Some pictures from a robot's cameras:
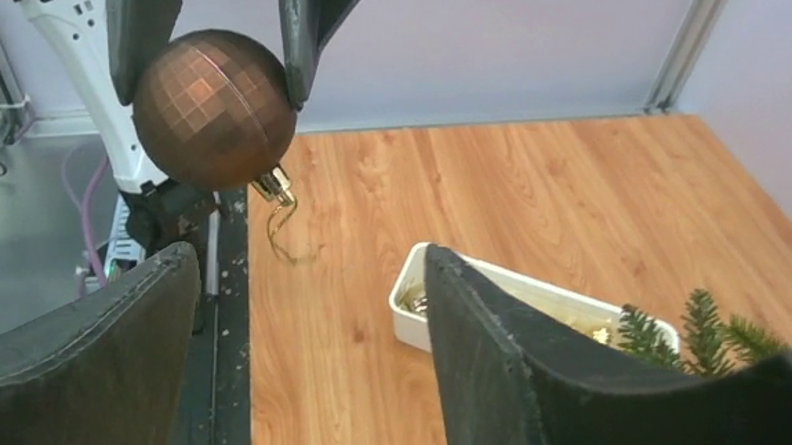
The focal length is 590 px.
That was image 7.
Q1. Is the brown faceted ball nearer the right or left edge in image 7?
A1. left

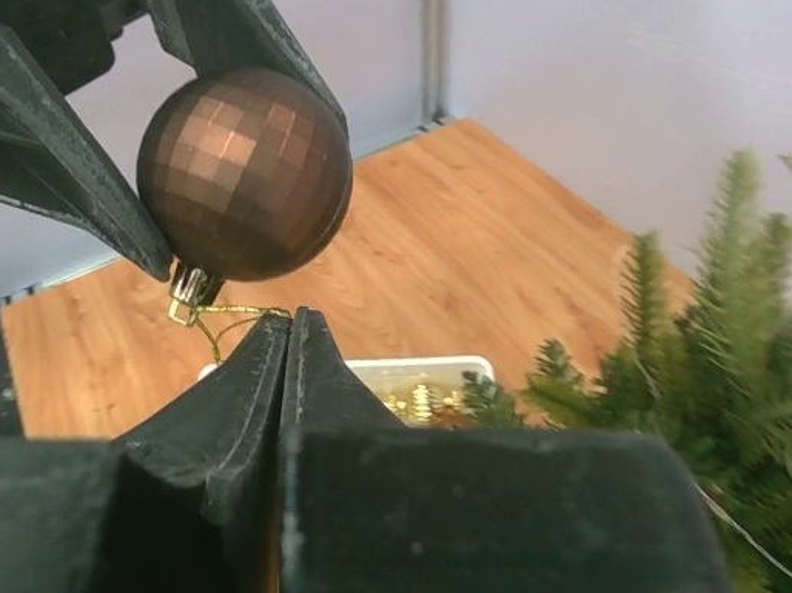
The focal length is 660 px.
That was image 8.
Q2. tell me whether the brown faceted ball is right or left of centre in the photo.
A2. left

